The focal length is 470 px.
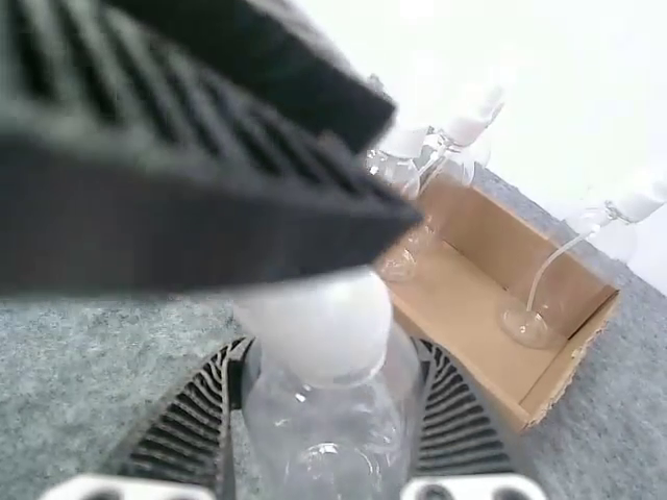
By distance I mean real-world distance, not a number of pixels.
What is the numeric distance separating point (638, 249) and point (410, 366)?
0.404 m

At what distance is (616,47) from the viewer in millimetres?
395

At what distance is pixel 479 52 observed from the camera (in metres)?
0.478

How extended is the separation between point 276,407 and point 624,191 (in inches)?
9.00

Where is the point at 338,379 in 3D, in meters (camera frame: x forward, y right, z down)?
(0.098, -0.001, 0.027)

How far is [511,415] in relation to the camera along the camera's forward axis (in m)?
0.193

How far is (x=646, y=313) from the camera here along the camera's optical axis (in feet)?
1.277

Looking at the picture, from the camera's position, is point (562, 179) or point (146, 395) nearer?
point (146, 395)

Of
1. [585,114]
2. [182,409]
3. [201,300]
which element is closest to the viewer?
[182,409]

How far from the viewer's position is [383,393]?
10.3cm

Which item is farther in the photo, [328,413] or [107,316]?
[107,316]

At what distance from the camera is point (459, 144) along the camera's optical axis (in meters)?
0.263

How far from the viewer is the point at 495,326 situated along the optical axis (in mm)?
320

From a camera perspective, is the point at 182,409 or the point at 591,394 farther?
the point at 591,394

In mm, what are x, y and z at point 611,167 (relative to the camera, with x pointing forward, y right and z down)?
(423, 239, -75)

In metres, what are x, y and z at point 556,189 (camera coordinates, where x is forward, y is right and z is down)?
(0.463, 0.208, -0.061)

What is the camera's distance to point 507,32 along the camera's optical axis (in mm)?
454

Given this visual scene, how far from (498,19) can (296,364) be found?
0.464m

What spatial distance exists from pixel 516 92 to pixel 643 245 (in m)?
0.185

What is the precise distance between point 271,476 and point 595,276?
0.257 m

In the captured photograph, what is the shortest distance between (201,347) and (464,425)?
0.177 m

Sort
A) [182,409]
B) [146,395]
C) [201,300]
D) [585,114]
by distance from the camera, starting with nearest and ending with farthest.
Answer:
1. [182,409]
2. [146,395]
3. [201,300]
4. [585,114]

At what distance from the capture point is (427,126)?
8.83 inches
